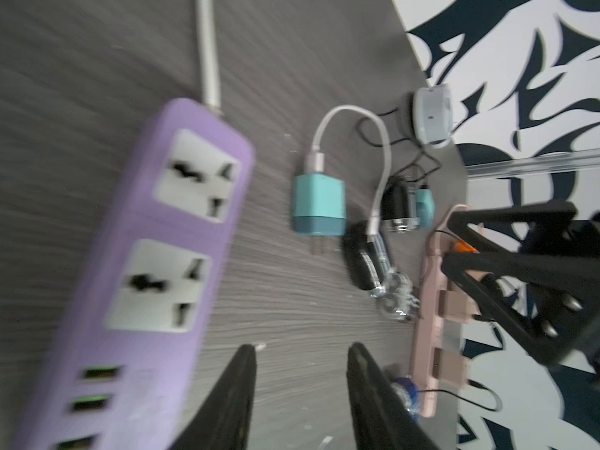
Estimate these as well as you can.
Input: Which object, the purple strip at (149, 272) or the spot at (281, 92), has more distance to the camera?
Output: In this photo, of the purple strip at (149, 272) and the spot at (281, 92), the more distant one is the spot at (281, 92).
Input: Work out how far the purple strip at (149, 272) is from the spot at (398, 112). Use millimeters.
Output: The estimated distance from the spot at (398, 112) to the purple strip at (149, 272) is 390 millimeters.
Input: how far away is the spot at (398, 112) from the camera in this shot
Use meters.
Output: Measured from the camera, the spot at (398, 112) is 0.379 meters away.
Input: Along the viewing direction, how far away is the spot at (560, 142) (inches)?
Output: Along the camera's viewing axis, the spot at (560, 142) is 25.2 inches out.
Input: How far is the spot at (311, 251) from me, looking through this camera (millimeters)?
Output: Along the camera's viewing axis, the spot at (311, 251) is 228 millimeters out.
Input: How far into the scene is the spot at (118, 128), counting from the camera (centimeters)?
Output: In this image, the depth of the spot at (118, 128) is roughly 12.0 centimeters.
